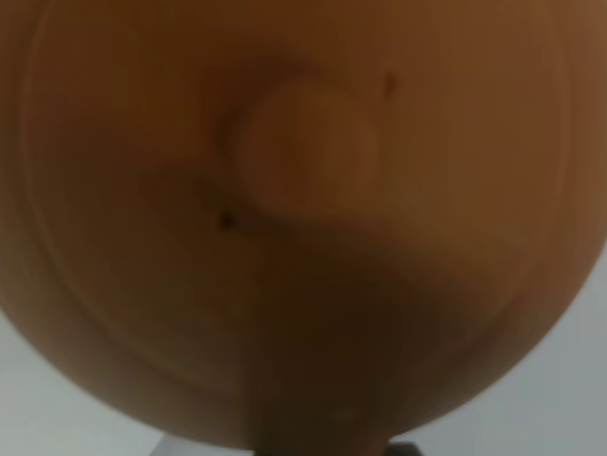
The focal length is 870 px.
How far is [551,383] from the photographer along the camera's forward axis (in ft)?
1.398

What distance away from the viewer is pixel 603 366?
418 millimetres

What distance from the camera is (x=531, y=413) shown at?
16.97 inches

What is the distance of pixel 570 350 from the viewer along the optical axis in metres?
0.422

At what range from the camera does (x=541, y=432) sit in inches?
16.93

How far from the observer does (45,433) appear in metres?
0.324
